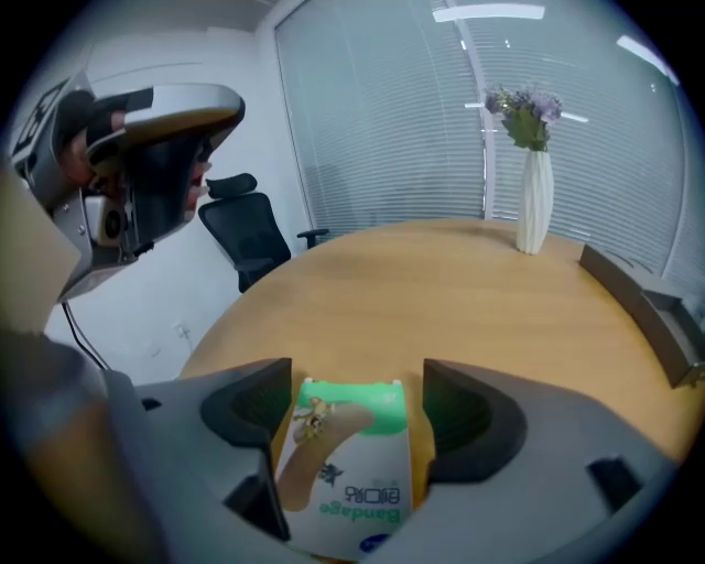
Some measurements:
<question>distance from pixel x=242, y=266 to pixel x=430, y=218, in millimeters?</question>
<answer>902 mm</answer>
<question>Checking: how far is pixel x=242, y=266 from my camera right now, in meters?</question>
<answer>0.708 m</answer>
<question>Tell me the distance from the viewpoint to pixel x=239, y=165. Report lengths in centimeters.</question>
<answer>87.9 cm</answer>
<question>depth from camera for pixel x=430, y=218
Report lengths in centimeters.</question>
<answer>69.5 cm</answer>
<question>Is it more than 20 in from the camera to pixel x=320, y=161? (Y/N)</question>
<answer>Y</answer>
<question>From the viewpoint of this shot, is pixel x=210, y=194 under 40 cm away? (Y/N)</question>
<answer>N</answer>
